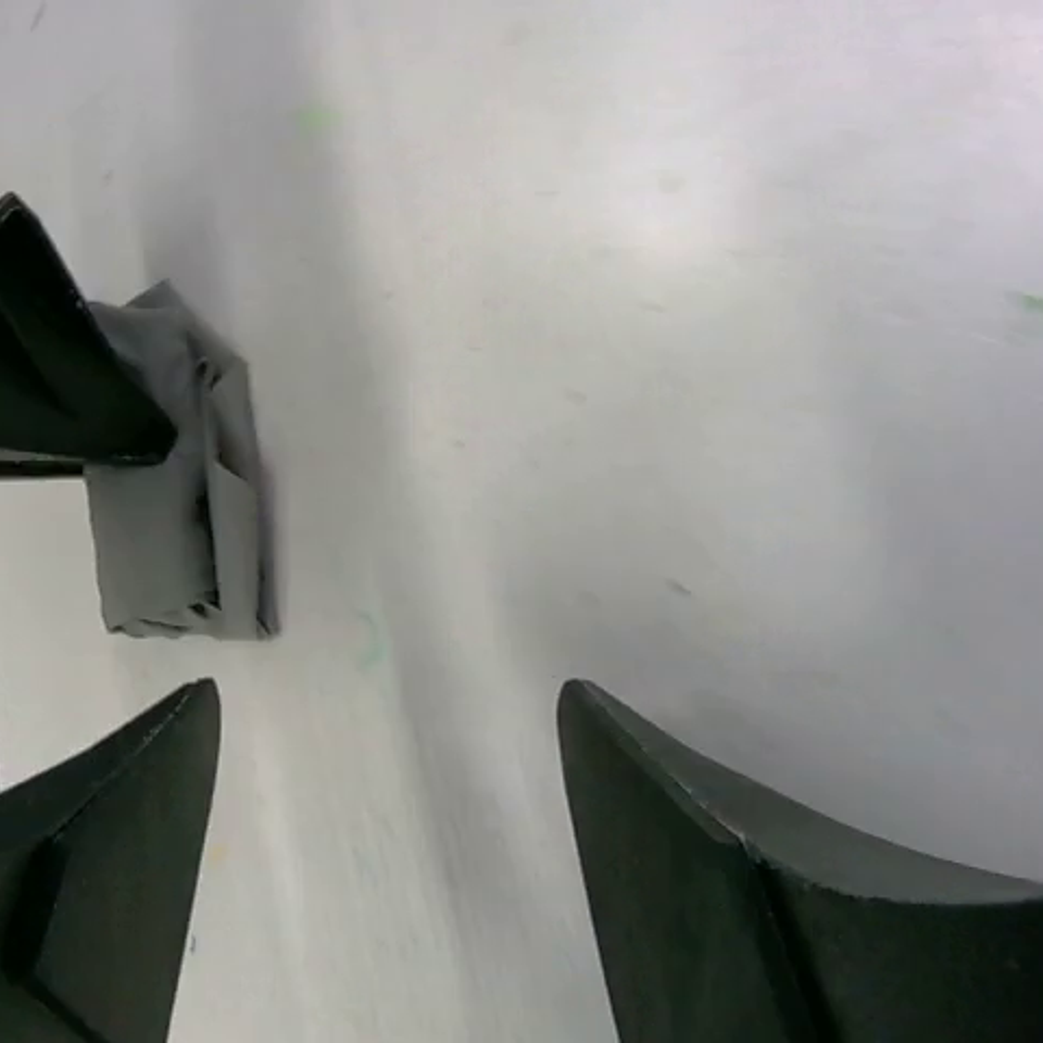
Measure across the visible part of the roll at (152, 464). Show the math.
Physical size: about 4.9 cm
Opposite edges: (85, 470), (258, 457)
Size in the image = sqrt((258 - 85)^2 + (470 - 457)^2) = 173 px
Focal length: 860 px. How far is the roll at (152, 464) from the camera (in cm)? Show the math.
Distance = focal length * physical size / size in the image = 860 * 4.9 / 173 = 24.4 cm
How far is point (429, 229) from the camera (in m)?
0.198
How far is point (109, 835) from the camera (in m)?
0.084
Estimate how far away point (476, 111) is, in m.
0.189
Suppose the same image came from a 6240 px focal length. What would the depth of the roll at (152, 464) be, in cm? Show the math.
Distance = focal length * physical size / size in the image = 6240 * 4.9 / 173 = 176.7 cm
